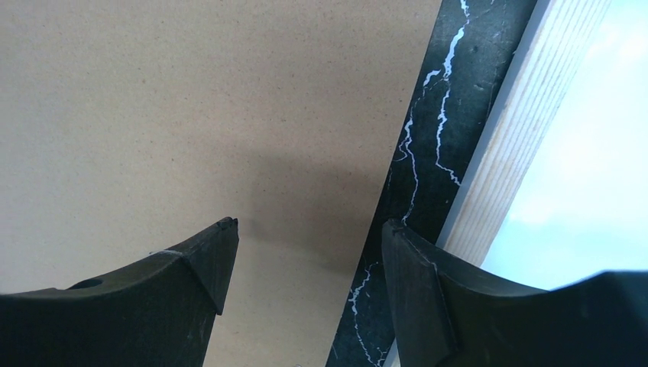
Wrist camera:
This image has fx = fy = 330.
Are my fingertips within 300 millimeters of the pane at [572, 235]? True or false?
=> True
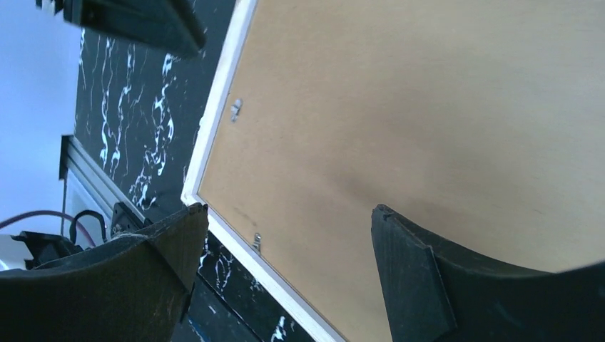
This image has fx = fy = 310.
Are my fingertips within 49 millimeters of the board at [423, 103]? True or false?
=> False
